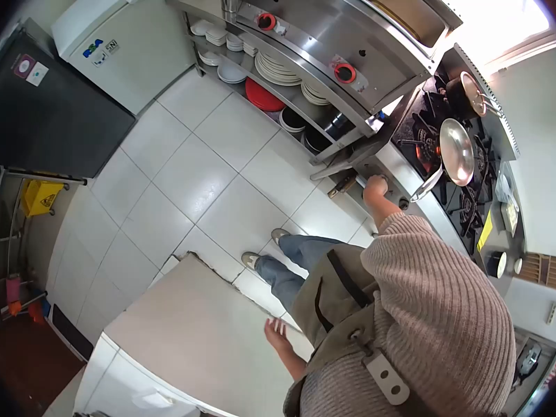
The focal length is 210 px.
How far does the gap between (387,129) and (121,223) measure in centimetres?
151.4

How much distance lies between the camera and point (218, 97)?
1.134 metres

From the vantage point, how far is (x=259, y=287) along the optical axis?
1434mm

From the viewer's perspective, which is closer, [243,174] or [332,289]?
[332,289]

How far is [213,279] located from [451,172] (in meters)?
1.282

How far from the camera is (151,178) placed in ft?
3.702

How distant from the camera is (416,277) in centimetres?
16.7

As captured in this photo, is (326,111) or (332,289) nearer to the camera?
(332,289)

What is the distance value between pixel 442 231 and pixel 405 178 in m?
0.241

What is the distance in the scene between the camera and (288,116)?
3.301ft

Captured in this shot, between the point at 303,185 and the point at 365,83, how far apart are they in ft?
2.797

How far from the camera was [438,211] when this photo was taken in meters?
0.529

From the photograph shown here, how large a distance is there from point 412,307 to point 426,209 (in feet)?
1.715

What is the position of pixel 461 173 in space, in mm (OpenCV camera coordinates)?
(570, -109, 470)

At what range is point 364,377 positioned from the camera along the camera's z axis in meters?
0.152

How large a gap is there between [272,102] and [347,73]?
0.619 metres

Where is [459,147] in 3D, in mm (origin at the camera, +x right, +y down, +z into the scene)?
(599, -199, 486)

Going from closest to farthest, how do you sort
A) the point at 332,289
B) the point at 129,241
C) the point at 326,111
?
the point at 332,289
the point at 326,111
the point at 129,241

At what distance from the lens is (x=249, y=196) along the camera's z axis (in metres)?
1.240

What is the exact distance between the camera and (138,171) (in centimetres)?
110.6

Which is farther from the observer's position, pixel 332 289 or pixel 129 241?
pixel 129 241

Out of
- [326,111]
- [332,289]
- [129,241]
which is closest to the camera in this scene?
[332,289]

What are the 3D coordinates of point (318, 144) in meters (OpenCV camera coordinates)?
(0.201, -0.317, 1.007)
